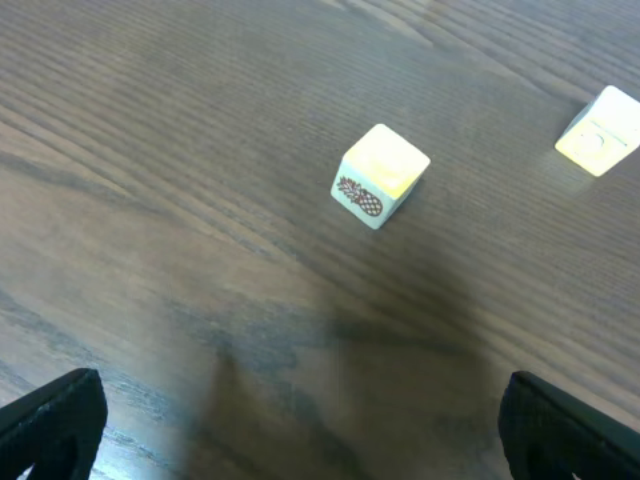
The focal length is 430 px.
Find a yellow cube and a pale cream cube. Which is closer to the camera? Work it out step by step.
Yellow cube: pixel (380, 174), depth ≈ 18.2 cm
Pale cream cube: pixel (606, 130), depth ≈ 21.9 cm
Depths: 18.2 < 21.9
Closer: yellow cube
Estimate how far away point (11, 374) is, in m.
0.16
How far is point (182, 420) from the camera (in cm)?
16.0
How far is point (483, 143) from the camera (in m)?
0.24
